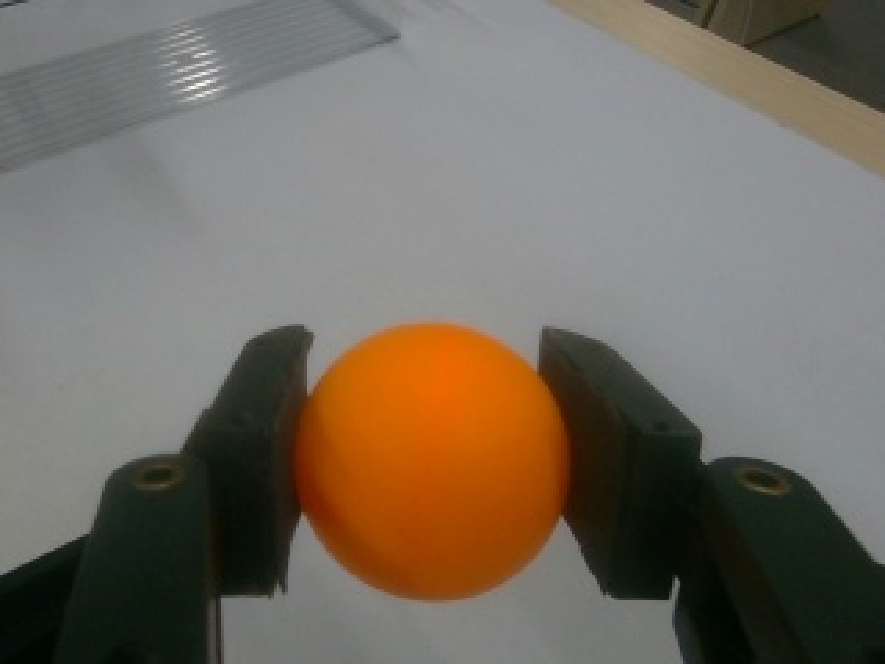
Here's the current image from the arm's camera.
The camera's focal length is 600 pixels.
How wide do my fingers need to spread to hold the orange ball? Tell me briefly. Roughly 36 millimetres.
